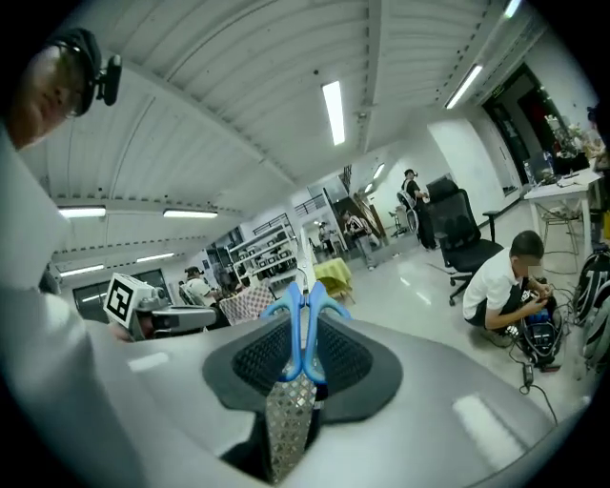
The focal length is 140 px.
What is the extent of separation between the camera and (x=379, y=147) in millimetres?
2984

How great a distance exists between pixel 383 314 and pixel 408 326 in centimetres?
40.1

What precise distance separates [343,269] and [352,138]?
281.4cm

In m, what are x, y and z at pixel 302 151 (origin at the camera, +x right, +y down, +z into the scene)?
(-0.053, -1.890, 2.593)

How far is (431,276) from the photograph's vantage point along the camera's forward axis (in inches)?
64.38

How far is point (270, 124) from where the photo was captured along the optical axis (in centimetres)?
167.0

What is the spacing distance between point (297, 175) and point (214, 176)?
2066 millimetres

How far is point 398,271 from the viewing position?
2.407 metres

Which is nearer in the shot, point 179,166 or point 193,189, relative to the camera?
point 179,166

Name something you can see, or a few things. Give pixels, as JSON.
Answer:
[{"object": "scissors", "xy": [305, 329]}]

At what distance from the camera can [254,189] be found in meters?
3.294

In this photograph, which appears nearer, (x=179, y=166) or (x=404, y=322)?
(x=404, y=322)

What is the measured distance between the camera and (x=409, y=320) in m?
1.187

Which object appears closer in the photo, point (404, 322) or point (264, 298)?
point (404, 322)

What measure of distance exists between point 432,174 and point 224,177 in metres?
4.496

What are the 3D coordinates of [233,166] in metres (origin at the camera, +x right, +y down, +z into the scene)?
(-1.259, -1.393, 2.209)

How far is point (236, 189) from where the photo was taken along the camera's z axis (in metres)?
2.947

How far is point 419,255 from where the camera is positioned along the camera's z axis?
246.6 centimetres
